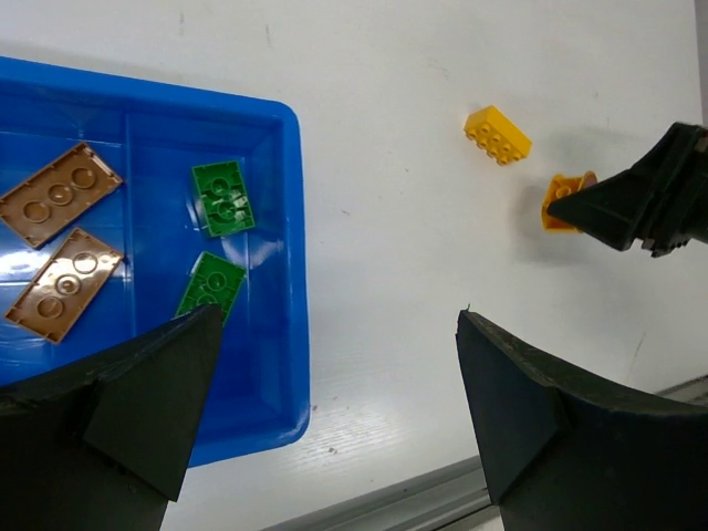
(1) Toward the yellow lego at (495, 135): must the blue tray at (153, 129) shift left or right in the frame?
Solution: right
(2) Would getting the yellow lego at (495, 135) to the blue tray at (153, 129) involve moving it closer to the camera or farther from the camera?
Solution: closer
